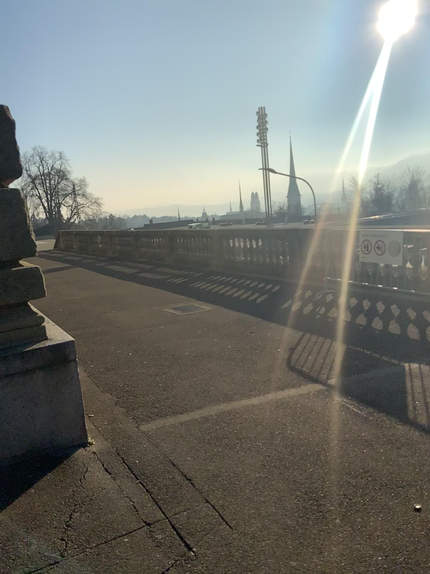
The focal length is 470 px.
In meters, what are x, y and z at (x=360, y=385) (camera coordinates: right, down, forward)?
(1.24, 0.89, 4.00)

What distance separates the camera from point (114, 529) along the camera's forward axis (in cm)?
230

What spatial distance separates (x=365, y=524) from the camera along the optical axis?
7.36 feet

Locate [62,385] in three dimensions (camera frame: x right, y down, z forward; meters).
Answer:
(-0.99, 0.68, 3.08)

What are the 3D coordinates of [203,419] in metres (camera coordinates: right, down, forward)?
(-0.07, 1.00, 3.41)

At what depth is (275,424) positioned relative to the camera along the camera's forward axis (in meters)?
3.29

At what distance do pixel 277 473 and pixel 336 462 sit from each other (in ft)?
1.20

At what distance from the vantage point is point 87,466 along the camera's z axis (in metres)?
2.88

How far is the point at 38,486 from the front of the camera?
268 cm

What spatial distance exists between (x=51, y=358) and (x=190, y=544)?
145 cm

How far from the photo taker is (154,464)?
2.85 meters

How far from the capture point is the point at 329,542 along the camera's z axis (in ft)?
7.02

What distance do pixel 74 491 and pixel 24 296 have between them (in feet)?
4.02

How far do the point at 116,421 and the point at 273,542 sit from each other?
1.65 metres

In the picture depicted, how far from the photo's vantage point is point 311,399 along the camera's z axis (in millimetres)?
3646

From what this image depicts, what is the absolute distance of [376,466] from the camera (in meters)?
2.72
